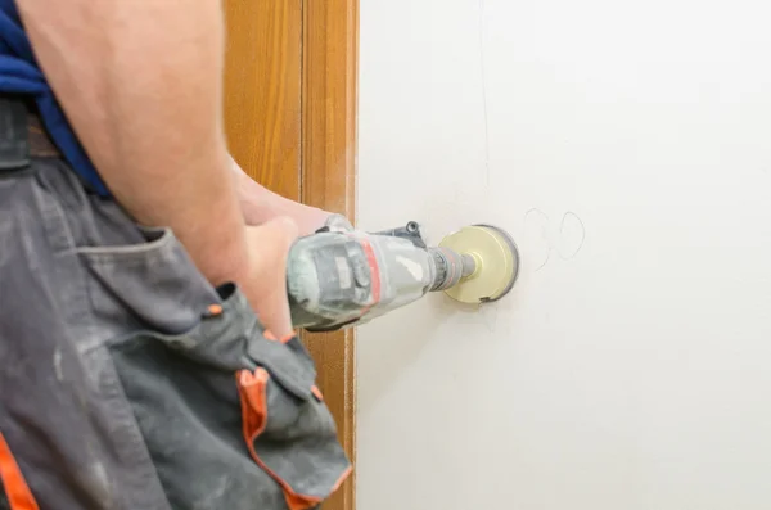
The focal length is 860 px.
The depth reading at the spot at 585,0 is 1.17 meters.
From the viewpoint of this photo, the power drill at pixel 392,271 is 1.04 meters away.
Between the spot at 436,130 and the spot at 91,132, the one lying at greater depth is the spot at 436,130.
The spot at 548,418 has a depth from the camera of 1.22 meters.
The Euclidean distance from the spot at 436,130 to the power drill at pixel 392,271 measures 0.37 meters.
